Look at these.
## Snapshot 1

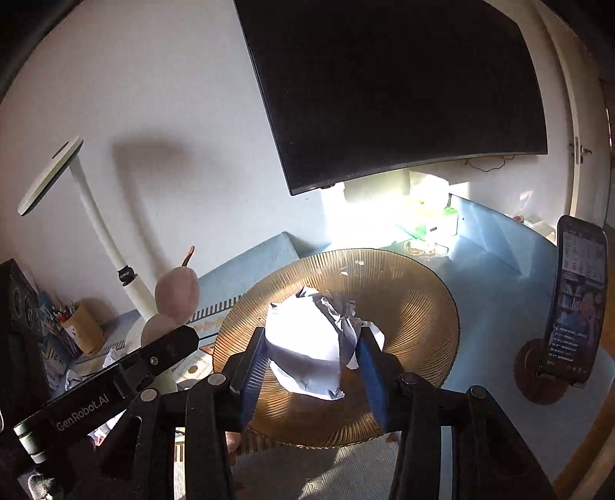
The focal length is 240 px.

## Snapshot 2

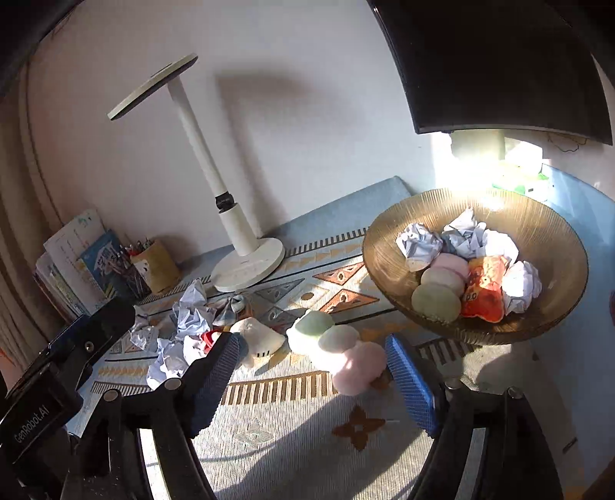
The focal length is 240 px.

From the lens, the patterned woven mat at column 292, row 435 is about 7 in away.
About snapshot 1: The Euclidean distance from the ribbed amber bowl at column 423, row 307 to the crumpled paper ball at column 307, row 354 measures 8 in.
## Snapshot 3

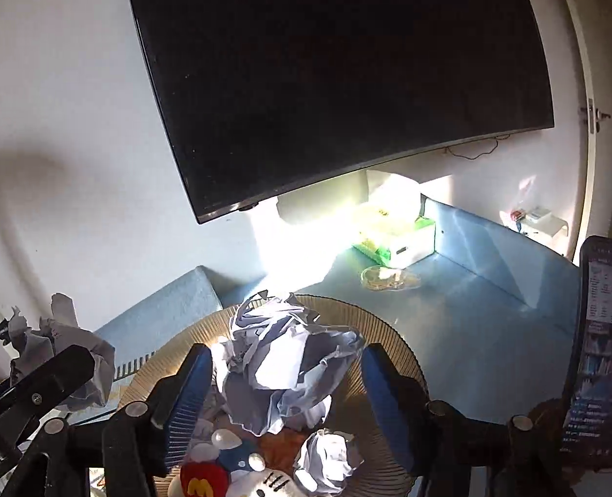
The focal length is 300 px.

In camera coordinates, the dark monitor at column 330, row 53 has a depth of 12 in.
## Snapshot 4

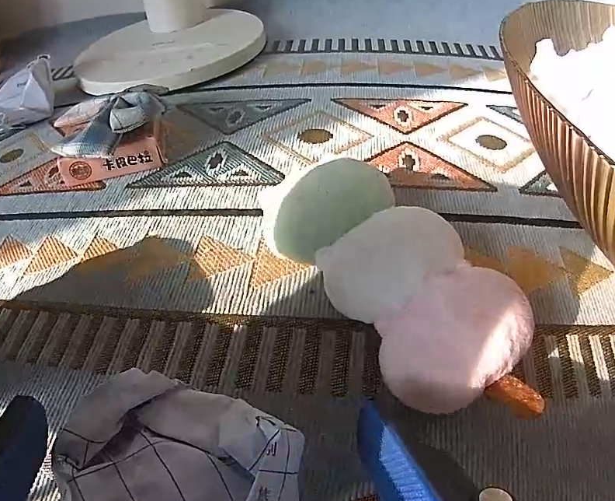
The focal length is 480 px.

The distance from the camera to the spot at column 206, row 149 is 10 in.
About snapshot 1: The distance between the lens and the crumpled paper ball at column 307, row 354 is 4 in.
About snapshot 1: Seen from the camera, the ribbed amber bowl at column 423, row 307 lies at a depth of 10 in.
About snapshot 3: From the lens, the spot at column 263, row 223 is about 19 in away.
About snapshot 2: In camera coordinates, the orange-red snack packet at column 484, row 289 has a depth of 7 in.
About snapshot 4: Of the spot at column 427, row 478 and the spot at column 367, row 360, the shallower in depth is the spot at column 427, row 478.
